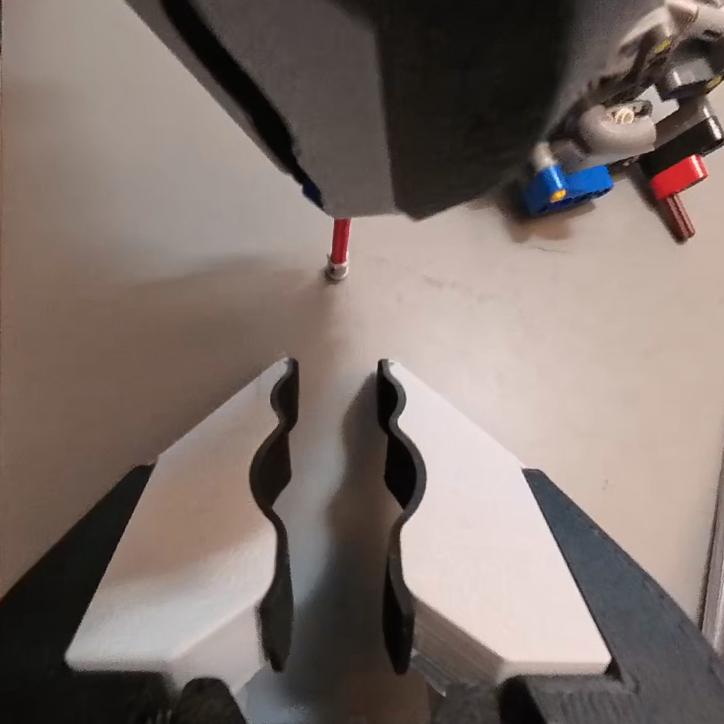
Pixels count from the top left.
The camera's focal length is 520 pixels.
| the point at <19, 516> range from camera | 13.3 centimetres |
| the point at <484, 439> vs the point at <578, 57> nearer camera | the point at <578, 57> |
| the point at <171, 227> distance from lens | 17.2 centimetres |
| shallower of the point at <554, 186> and the point at <99, 557> | the point at <99, 557> |
| camera-to-point at <247, 240> distance | 17.3 centimetres |
| the point at <19, 516> ↔ the point at <171, 227> distance | 9.9 centimetres |
| estimated 3D distance, the point at <578, 57> to the point at <247, 240> | 15.1 centimetres |
